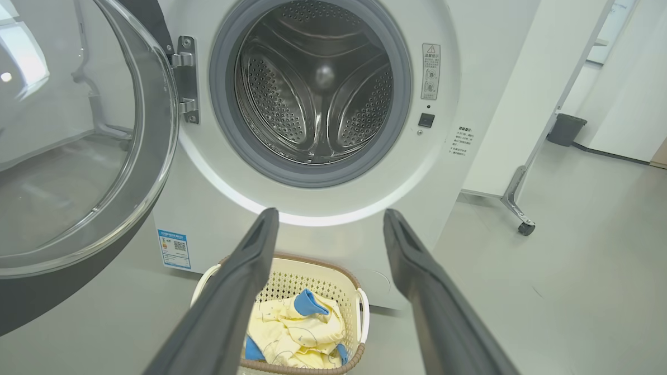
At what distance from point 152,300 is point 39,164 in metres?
0.43

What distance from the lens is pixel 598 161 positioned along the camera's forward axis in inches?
93.69

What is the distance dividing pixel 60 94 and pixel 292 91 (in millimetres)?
299

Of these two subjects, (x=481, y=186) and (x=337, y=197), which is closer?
(x=337, y=197)

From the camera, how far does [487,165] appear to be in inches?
44.84

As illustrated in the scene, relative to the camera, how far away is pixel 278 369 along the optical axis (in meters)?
0.38

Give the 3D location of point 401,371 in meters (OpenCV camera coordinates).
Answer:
(0.131, 0.359, 0.546)

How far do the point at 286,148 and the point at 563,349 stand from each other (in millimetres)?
795

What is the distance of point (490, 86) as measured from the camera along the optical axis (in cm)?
39.4

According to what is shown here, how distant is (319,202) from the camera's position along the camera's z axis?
53.1 cm

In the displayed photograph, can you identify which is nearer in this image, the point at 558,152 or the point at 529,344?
the point at 529,344

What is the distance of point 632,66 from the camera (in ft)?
7.72

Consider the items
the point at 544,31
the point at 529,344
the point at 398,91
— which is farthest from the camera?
the point at 544,31

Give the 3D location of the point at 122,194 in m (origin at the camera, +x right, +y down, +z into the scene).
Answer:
(-0.258, 0.009, 0.327)

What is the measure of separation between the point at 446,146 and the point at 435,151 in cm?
1.9

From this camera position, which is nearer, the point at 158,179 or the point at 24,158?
the point at 24,158

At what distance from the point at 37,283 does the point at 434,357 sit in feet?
1.34

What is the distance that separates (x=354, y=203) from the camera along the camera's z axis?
52.5 cm

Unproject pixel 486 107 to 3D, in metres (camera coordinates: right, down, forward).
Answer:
(0.229, -0.121, 0.408)

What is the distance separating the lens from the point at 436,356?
6.3 centimetres

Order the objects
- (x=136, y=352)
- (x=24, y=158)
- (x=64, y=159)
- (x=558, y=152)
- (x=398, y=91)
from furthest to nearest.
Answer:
(x=558, y=152)
(x=136, y=352)
(x=398, y=91)
(x=64, y=159)
(x=24, y=158)

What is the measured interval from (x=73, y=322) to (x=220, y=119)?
0.48 meters

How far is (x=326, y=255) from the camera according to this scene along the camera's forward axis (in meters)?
0.57
